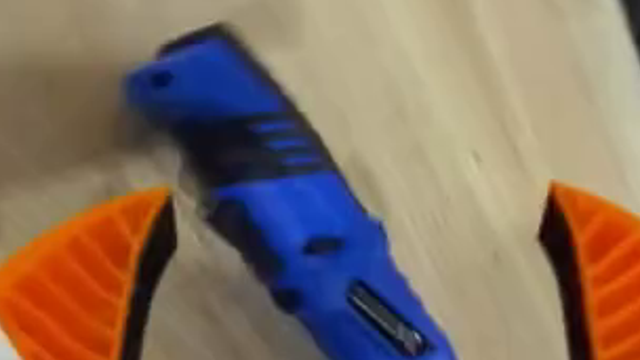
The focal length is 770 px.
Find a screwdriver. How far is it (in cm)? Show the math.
Position in the image: (295, 255)
Opposite edges: (264, 284), (367, 211)
Apparent span = √((367 − 264)² + (284 − 211)²) = 126 px
Real span ≈ 4.8 cm
Distance from the camera = focal length × real span / apparent span = 770 × 4.8 / 126 = 29.3 cm
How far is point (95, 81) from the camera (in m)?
0.272
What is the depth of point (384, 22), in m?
0.331
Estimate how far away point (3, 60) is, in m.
0.256
